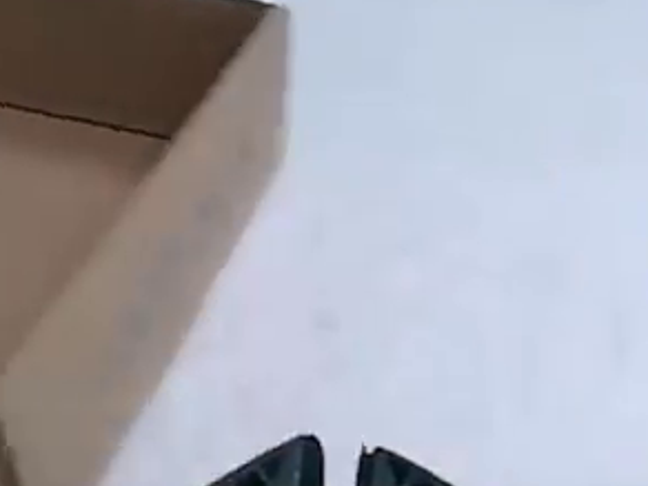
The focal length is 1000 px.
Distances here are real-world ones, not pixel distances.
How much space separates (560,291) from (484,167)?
0.064m

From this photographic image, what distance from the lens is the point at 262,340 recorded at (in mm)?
268

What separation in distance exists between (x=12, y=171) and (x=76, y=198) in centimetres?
2.5

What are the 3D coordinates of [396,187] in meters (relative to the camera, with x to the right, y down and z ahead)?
(0.023, -0.018, 0.325)

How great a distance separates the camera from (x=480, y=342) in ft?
0.886

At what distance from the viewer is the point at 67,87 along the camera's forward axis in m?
0.338

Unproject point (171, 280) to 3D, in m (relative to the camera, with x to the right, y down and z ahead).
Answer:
(-0.036, 0.009, 0.241)

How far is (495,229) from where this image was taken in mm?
310

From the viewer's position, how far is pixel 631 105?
1.204 ft

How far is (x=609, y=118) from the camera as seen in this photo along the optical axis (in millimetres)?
360

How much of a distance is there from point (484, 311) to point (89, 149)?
0.452ft

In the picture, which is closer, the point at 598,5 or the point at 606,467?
the point at 606,467

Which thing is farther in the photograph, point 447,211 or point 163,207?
point 447,211

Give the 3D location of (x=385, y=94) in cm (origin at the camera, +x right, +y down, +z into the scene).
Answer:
(2.2, -5.3, 36.7)

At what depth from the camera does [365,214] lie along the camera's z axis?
1.029ft

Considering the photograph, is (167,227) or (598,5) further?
(598,5)

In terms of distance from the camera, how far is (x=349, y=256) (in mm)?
298

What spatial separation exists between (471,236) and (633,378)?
0.070 m

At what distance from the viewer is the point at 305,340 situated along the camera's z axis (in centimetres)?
26.8

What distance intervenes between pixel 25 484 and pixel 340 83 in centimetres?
21.9

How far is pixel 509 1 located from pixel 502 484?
0.254 meters
